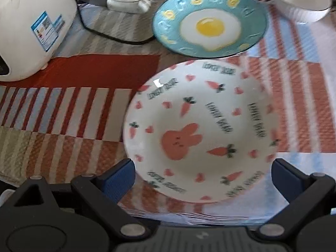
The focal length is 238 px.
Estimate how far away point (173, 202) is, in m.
0.275
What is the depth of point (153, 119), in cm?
32.1
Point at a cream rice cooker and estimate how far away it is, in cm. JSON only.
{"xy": [14, 18], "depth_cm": 27.4}
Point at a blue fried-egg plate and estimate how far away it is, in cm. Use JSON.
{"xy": [211, 25], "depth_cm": 41.1}
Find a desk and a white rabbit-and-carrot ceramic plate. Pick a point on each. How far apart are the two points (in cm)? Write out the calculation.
Desk: pixel (309, 164), depth ≈ 28.6 cm
White rabbit-and-carrot ceramic plate: pixel (198, 129), depth ≈ 31.4 cm
Gap in the image plane ≈ 15.6 cm
Depth gap = 31.4 - 28.6 = 2.8 cm
Total distance = √(gap in the image plane² + depth gap²) = √(15.6² + 2.8²) = 15.8 cm
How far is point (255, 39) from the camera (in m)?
0.367
